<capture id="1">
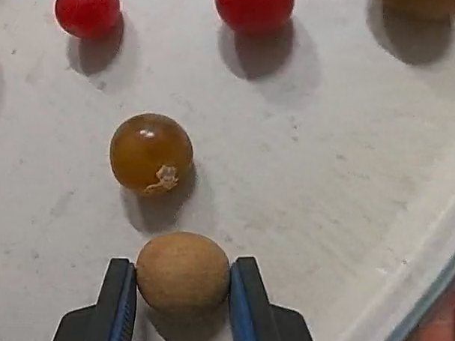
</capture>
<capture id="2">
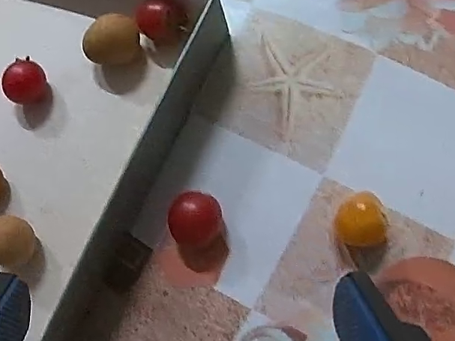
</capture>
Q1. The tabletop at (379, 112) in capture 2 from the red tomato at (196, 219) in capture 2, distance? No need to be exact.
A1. Around 9 cm.

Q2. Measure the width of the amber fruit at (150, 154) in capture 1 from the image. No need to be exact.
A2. It's about 2 cm across.

